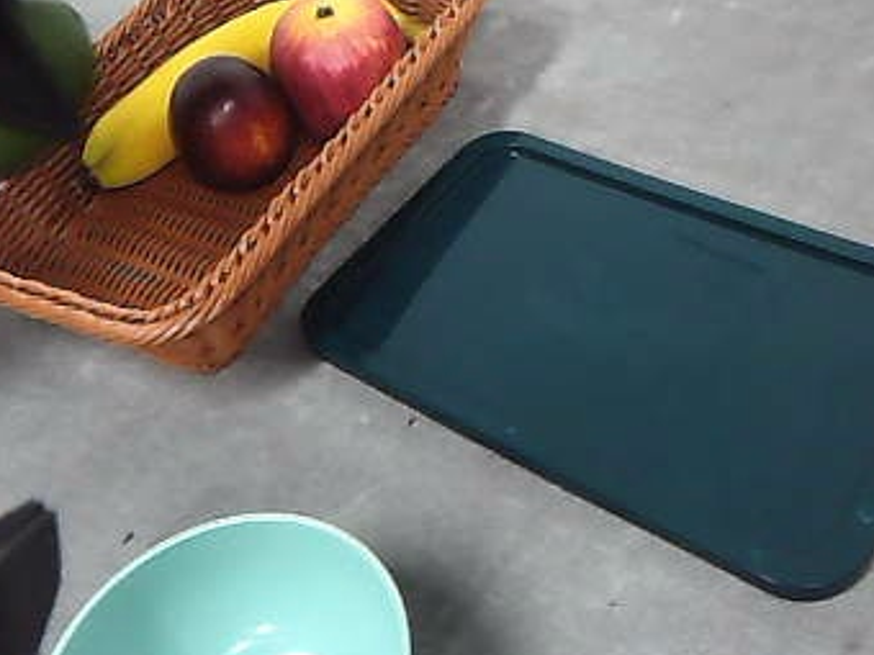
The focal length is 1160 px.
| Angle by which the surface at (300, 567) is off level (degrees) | 66° |
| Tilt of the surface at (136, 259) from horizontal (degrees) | 0° |
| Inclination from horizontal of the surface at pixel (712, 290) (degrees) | 0° |
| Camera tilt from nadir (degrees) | 43° |
